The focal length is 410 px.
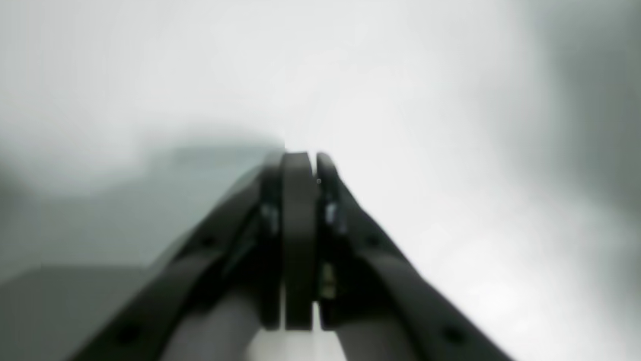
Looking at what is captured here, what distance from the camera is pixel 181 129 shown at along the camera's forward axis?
0.131m

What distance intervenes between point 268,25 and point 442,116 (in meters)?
0.067

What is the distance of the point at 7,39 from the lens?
0.399 feet

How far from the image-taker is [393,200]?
0.145m

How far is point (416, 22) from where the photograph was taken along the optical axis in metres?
0.144

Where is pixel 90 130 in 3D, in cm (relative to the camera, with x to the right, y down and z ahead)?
(-7.3, -1.6, 12.6)

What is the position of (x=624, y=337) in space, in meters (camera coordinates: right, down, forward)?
(0.112, 0.058, 0.160)

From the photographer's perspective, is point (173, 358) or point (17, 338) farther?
point (17, 338)

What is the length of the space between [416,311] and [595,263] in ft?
0.409

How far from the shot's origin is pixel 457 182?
149mm

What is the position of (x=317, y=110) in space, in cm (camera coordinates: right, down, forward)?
(-0.1, -2.4, 13.9)

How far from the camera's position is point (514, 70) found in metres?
0.151

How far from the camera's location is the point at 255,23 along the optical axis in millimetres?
135

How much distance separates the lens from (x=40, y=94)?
0.123 metres

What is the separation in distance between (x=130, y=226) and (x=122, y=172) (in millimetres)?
17

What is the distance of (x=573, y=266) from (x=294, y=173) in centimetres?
11.5

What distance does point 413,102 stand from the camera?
145 millimetres

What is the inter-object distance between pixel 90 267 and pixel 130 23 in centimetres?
7.9

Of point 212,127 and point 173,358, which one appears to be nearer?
point 173,358

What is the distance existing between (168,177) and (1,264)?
0.193 ft
